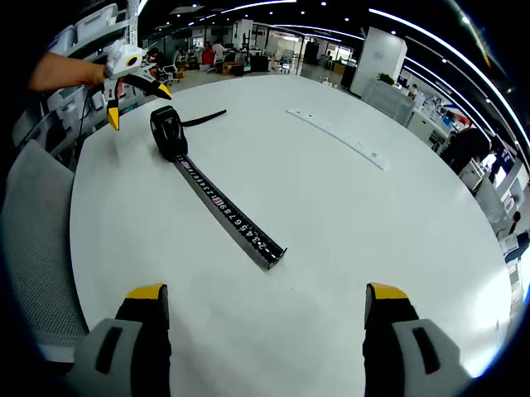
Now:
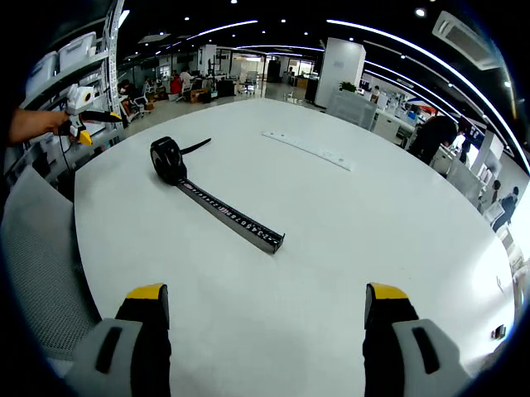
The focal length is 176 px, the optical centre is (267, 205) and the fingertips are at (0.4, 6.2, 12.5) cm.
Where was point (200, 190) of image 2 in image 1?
[198, 171]
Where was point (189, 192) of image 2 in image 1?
[184, 172]
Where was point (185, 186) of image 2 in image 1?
[181, 164]
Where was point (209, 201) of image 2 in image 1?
[204, 186]
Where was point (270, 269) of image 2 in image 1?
[269, 278]
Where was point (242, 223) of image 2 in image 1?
[236, 223]
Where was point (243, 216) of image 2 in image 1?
[240, 213]
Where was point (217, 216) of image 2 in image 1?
[209, 207]
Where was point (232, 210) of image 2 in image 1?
[228, 202]
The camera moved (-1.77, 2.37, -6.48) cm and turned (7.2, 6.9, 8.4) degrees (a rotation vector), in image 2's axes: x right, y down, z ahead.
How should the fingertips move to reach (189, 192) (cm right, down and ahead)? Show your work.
In image 1: (184, 172)
Lens distortion: small
Without the rotation = (184, 172) rotated by (-7.2, -6.9, -8.4) degrees = (155, 208)
Disparity in x = 155 - 189 = -34 px
Pixels from centre = 155 - 267 = -112 px
Depth = (focal length * move right - pixels from centre * move ahead) / disparity = (176 * (-1.77) - (-112) * (-6.48)) / (-34) = (-311.52 - 725.76) / (-34) = -1037.28 / (-34) = 30.5 cm
Right of the camera ≈ -14.6 cm
Down from the camera ≈ -2.4 cm
From the fingertips = (right, down, depth) - fingertips = (-14.6, -2.4, 30.5) - (0.4, 6.2, 12.5) = (-15.0, -8.6, 18.0) cm
Between the fingers? no
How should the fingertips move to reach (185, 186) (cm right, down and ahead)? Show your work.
In image 1: (181, 164)
Lens distortion: small
Without the rotation = (181, 164) rotated by (-7.2, -6.9, -8.4) degrees = (151, 200)
Disparity in x = 151 - 185 = -34 px
Pixels from centre = 151 - 267 = -116 px
Depth = (focal length * move right - pixels from centre * move ahead) / disparity = (176 * (-1.77) - (-116) * (-6.48)) / (-34) = (-311.52 - 751.68) / (-34) = -1063.2 / (-34) = 31.3 cm
Right of the camera ≈ -16.0 cm
Down from the camera ≈ -3.6 cm
From the fingertips = (right, down, depth) - fingertips = (-16.0, -3.6, 31.3) - (0.4, 6.2, 12.5) = (-16.4, -9.8, 18.8) cm
Between the fingers? no
